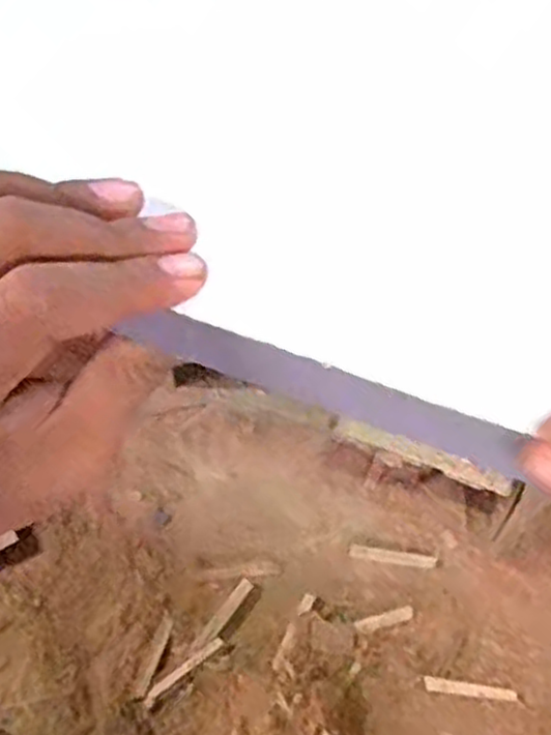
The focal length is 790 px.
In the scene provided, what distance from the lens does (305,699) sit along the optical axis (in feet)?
2.914

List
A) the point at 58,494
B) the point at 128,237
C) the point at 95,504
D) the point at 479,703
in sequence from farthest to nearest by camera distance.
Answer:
the point at 95,504
the point at 479,703
the point at 58,494
the point at 128,237

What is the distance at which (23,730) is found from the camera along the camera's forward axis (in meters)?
0.860

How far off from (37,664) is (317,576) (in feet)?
1.153

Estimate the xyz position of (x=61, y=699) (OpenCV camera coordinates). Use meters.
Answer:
(-0.243, 0.376, 0.882)

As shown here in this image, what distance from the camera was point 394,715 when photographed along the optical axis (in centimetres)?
89.0

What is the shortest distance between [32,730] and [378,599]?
1.402 feet

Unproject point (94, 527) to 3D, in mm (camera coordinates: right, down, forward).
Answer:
(-234, 206, 1002)

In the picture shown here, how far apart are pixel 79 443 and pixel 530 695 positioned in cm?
83.1

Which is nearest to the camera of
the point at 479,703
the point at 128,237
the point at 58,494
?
the point at 128,237

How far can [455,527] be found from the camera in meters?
1.029

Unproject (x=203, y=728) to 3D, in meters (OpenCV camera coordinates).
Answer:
(-0.080, 0.394, 0.863)

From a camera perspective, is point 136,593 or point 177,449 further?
point 177,449

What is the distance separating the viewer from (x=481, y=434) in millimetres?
212

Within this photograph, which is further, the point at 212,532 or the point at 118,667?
the point at 212,532

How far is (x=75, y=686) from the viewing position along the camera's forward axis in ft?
2.925

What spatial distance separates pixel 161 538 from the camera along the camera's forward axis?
3.289 ft

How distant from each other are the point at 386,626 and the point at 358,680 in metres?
0.076

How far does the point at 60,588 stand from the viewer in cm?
96.9

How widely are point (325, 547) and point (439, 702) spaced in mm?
218

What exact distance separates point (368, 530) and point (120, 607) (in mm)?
328

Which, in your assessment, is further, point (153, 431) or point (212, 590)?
point (153, 431)

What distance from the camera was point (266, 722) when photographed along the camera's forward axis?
867 millimetres
